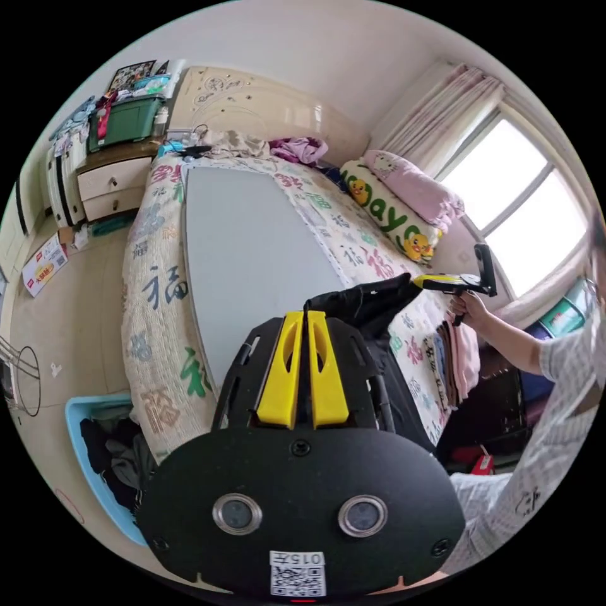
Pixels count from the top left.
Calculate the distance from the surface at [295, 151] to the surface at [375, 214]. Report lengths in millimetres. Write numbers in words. eight hundred thirty-three millimetres
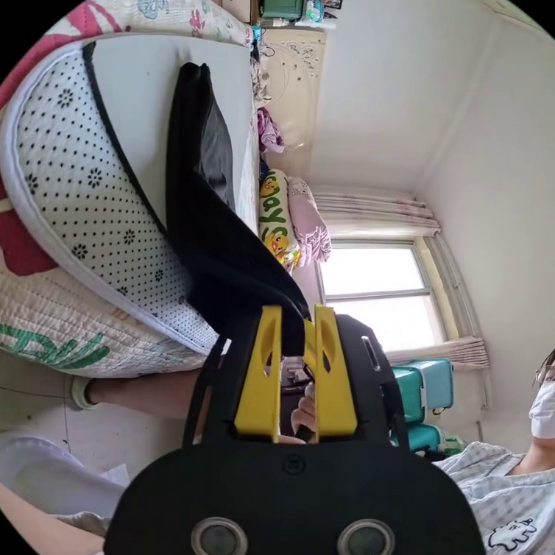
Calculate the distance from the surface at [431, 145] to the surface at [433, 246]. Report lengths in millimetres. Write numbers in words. one thousand four hundred seventy-three millimetres
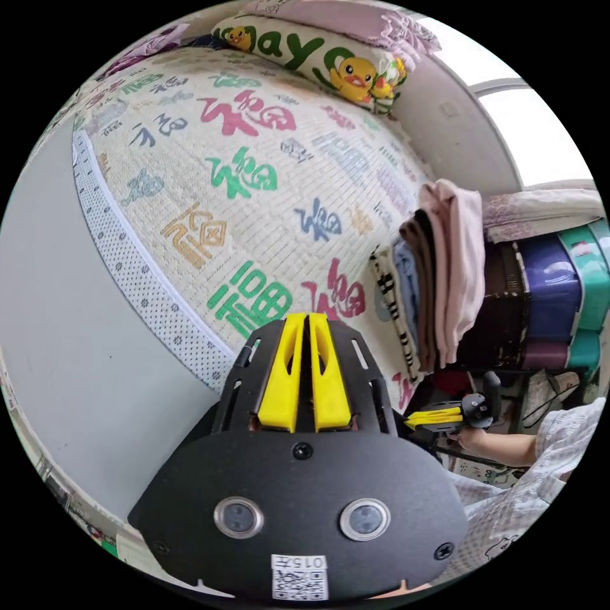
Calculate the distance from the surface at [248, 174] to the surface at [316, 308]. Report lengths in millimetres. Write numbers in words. two hundred forty-two millimetres
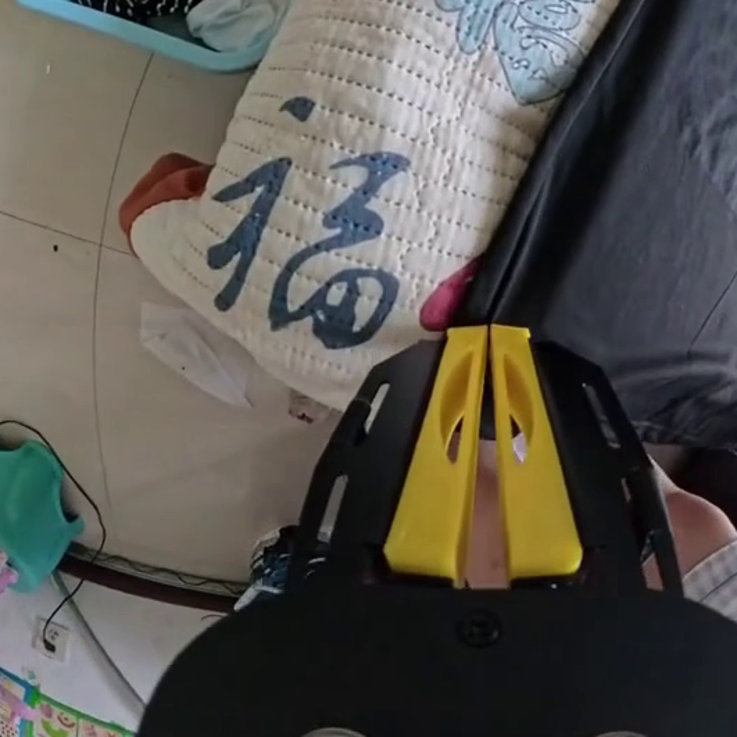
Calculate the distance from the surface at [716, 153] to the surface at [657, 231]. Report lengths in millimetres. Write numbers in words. sixty-seven millimetres
